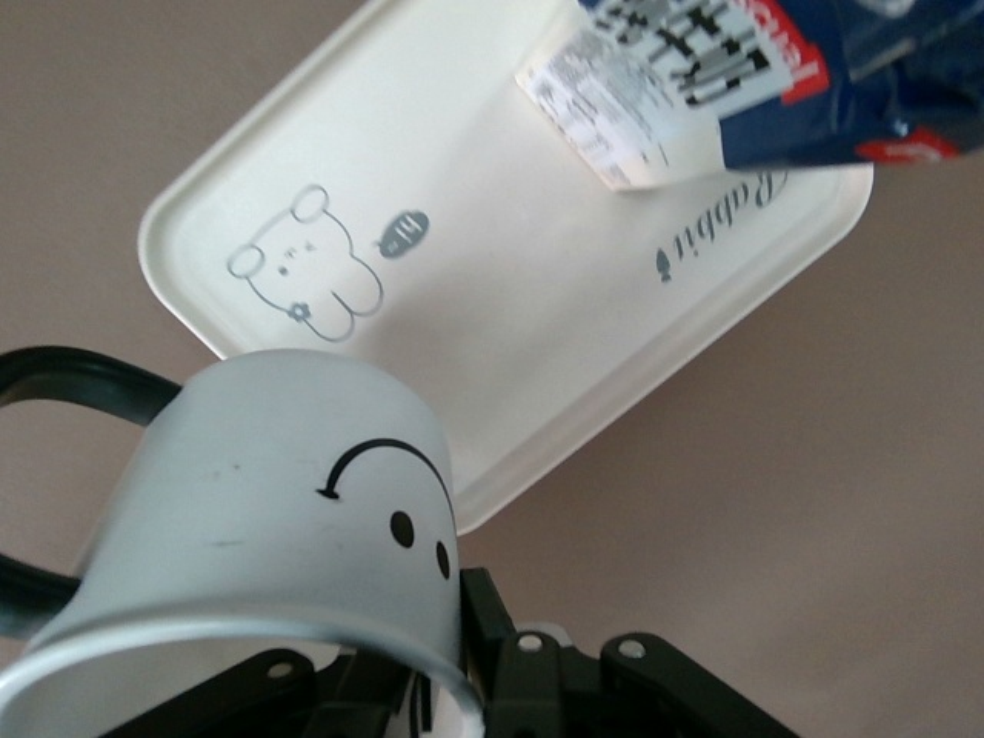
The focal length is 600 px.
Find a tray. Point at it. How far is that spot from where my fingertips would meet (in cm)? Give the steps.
Where the fingertips would meet: at (459, 600), depth ~ 16.4 cm
Tray: at (394, 216), depth ~ 28.0 cm
Ahead = object depth - fingertip depth = 28.0 - 16.4 = 11.6 cm
Right of the fingertips ~ -3.8 cm
Down from the fingertips ~ -13.8 cm
Straight-line distance = sqrt(ahead**2 + right**2 + down**2) = sqrt(11.6**2 + (-3.8)**2 + (-13.8)**2) = 18.4 cm
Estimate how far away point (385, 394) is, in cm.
15.9
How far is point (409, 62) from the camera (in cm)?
26.1
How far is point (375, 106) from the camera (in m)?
0.265
